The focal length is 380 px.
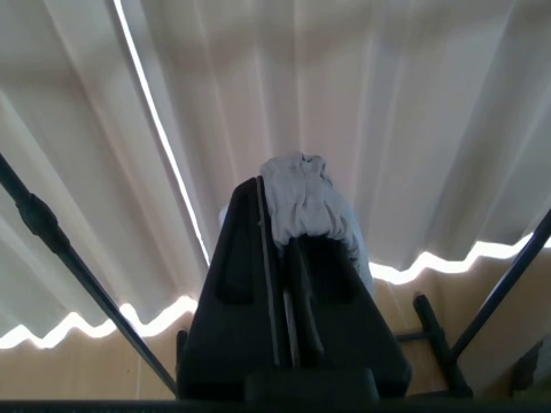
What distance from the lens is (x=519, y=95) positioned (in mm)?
783

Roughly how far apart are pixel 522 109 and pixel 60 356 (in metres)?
1.42

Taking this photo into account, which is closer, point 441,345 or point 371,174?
point 371,174

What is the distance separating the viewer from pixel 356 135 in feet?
2.61

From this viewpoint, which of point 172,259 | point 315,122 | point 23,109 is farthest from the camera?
point 172,259

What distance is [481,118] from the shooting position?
81.1 cm

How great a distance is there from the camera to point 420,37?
0.65 metres

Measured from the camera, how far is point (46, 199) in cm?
76.3

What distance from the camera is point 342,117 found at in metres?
0.75

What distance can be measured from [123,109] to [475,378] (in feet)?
3.66

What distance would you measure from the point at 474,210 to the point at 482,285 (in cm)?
31.9

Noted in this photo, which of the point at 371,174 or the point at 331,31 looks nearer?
the point at 331,31

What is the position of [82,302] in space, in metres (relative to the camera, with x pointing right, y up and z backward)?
(-0.606, -0.300, -1.105)

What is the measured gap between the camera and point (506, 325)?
114.8cm

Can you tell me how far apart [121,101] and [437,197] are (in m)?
0.79

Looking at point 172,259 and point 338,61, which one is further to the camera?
point 172,259

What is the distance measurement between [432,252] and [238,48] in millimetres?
906

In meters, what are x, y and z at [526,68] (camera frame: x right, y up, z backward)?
(0.466, 0.259, -0.735)

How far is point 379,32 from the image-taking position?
634 mm

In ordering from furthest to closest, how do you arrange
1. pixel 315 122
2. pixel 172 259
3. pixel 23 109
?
pixel 172 259
pixel 315 122
pixel 23 109

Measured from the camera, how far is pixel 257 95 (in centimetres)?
68.1

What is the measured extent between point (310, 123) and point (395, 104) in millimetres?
169

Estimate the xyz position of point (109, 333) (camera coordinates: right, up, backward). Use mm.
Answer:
(-547, -417, -1171)
